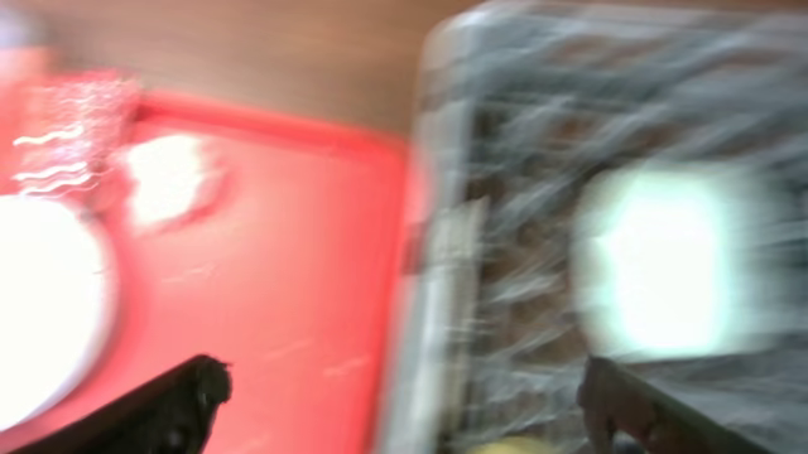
[INFO] L/R of the red snack wrapper at (80, 106) w.r.t. gripper: left
[INFO] measured depth of the red snack wrapper at (80, 106): 34.5 cm
[INFO] Image-frame vertical shift to point the fingers at the red snack wrapper at (80, 106): up
